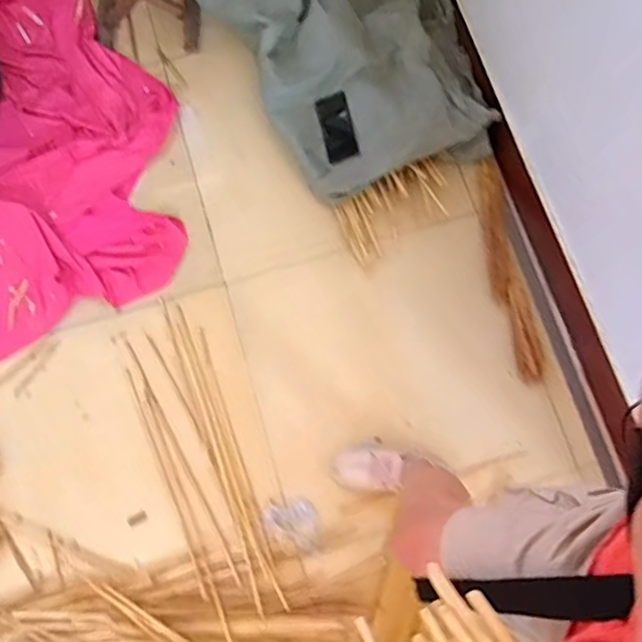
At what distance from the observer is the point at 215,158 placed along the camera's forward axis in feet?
4.543

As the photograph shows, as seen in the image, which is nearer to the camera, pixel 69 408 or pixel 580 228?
pixel 580 228

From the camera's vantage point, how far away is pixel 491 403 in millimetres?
1268

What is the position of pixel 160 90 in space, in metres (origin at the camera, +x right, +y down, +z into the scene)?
(-0.382, -0.547, 1.428)

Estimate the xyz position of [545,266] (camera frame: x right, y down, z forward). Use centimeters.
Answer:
(47.7, -11.7, 128.3)

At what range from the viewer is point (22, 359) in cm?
129.3

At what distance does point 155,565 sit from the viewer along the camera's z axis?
1.192 m

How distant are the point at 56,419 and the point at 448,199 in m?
0.963

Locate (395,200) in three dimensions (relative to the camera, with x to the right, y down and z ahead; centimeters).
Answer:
(16.4, -26.7, 133.2)

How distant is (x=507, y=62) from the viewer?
122.7 cm

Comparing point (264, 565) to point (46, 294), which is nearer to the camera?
point (264, 565)

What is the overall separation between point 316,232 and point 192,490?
1.985ft

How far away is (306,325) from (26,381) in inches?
23.82

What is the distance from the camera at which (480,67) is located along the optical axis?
1314mm

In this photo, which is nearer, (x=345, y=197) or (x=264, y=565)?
(x=264, y=565)

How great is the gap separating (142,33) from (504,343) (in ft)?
3.718

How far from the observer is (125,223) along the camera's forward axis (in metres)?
1.339

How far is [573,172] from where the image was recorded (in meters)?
1.126

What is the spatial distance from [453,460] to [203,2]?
118.7 centimetres

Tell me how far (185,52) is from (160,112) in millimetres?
173

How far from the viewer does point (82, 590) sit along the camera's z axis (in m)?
1.188
